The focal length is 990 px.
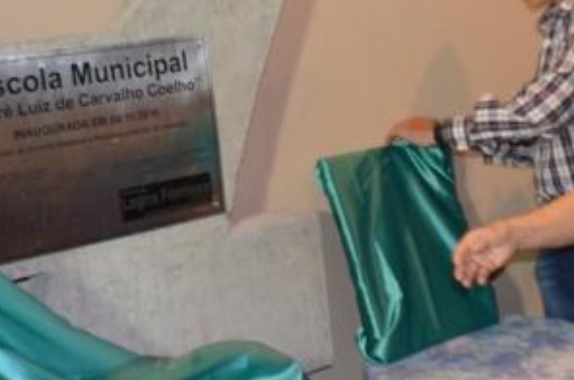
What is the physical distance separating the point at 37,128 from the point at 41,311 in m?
0.36

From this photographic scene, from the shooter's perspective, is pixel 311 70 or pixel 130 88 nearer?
pixel 130 88

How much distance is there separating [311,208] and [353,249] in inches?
8.9

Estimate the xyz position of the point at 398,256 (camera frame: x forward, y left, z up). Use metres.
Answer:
(2.16, -0.24, -0.14)

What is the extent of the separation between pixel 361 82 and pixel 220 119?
50cm

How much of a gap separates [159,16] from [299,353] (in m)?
0.77

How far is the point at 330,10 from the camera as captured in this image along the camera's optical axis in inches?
89.5

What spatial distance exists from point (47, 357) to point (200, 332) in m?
0.46

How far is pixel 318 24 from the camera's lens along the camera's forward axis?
88.7 inches

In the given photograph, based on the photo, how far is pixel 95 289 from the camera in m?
1.82

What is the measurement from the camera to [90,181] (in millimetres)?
1799

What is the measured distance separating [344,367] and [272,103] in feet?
2.19

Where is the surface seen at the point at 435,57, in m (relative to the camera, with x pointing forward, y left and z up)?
(2.51, -0.37, 0.33)

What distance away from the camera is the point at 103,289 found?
1.83 metres

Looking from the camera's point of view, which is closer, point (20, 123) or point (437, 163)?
point (20, 123)

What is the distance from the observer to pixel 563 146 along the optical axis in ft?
7.66

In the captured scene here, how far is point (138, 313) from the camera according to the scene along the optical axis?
73.7 inches

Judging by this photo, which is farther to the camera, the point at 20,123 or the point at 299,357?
the point at 299,357

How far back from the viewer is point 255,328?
6.67 feet

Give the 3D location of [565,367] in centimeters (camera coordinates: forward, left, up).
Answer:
(203, -55, -36)

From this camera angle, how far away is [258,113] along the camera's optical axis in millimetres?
2172
